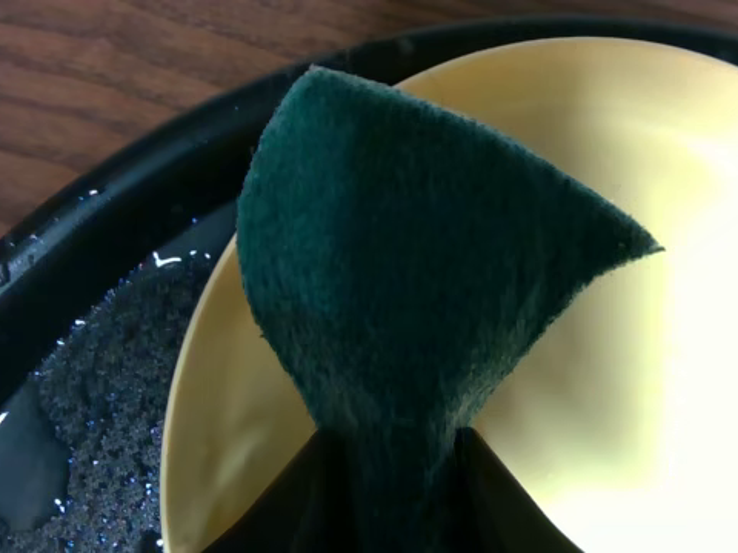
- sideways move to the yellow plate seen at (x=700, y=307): Right by 8.0 centimeters
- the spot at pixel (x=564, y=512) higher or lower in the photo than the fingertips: Lower
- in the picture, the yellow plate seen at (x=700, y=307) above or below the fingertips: Above
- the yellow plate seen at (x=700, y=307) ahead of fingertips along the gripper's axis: 4.1 centimeters
